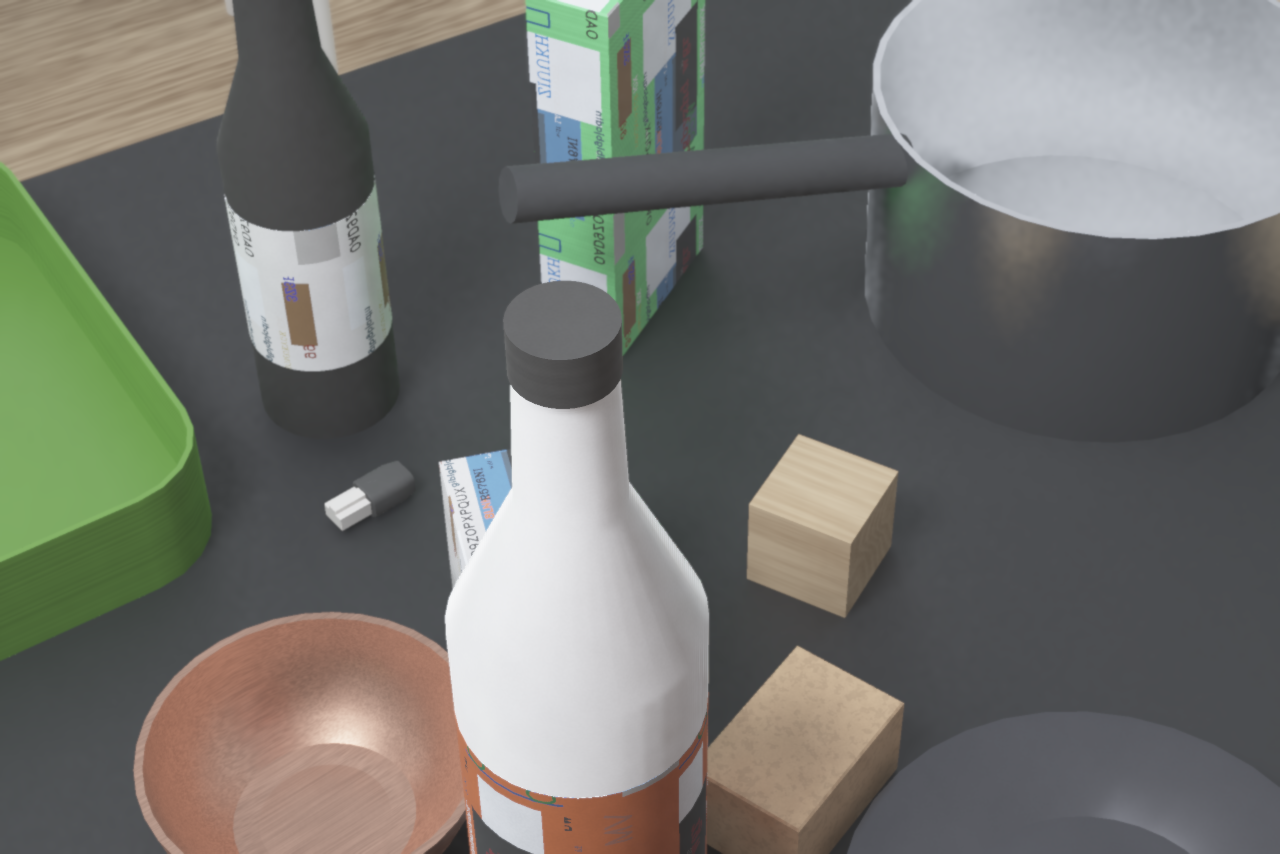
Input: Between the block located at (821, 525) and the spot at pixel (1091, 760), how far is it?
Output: Taking depth into account, the spot at pixel (1091, 760) and the block located at (821, 525) are 13.4 cm apart.
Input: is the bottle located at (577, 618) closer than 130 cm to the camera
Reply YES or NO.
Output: YES
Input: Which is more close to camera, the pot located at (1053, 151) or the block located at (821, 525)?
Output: Of the pot located at (1053, 151) and the block located at (821, 525), the shallower in depth is the block.
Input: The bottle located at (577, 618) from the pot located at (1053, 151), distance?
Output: A string stretched from the bottle located at (577, 618) to the pot located at (1053, 151) would measure 55.5 cm.
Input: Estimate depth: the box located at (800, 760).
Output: In this image, the depth of the box located at (800, 760) is roughly 79.9 cm.
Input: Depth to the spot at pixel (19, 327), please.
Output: The distance from the camera to the spot at pixel (19, 327) is 102.0 cm.
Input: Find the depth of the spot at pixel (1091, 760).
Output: Relative to the camera, the spot at pixel (1091, 760) sits at a depth of 83.3 cm.
